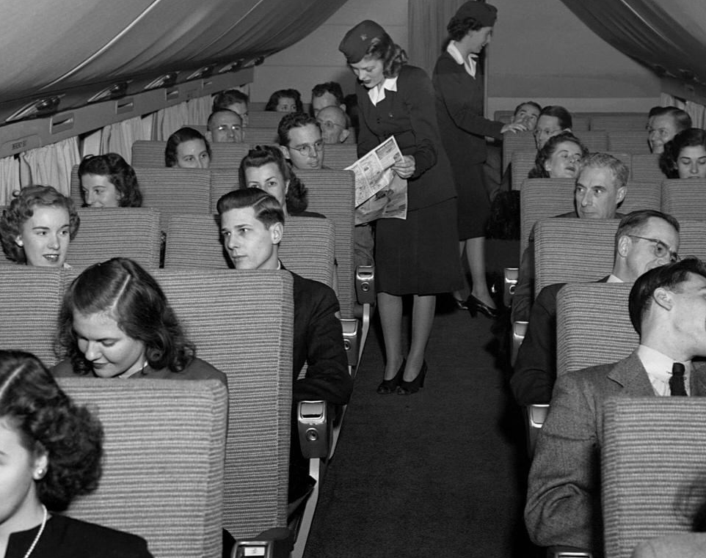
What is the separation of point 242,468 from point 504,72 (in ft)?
30.2

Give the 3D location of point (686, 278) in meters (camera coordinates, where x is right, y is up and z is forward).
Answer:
(0.84, 0.00, 2.80)

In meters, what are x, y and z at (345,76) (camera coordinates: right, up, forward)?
(-0.09, 2.32, 12.79)

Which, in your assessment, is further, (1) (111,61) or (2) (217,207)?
(1) (111,61)

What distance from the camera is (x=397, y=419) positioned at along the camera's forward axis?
17.9 ft

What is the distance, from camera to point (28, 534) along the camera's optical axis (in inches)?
80.3

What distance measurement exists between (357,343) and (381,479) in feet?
2.03

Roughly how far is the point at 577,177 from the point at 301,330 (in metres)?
1.81

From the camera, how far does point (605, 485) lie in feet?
7.33

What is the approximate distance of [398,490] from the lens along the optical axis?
4.64m

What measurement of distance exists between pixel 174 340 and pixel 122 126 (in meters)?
5.40

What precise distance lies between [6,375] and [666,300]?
1.62m

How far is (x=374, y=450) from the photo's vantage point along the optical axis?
16.6 feet

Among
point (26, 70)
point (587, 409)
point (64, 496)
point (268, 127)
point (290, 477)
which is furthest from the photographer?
point (268, 127)

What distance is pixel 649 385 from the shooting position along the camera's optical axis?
9.02ft

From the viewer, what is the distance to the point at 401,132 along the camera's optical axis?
221 inches

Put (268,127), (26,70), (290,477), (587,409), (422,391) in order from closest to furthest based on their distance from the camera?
1. (587,409)
2. (290,477)
3. (26,70)
4. (422,391)
5. (268,127)

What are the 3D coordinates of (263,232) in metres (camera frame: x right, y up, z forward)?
(-0.31, 0.16, 3.83)

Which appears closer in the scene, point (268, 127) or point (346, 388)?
point (346, 388)

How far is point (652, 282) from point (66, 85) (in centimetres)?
372

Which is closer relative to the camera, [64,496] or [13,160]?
[64,496]

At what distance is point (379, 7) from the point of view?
41.6ft

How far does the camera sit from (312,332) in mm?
3858
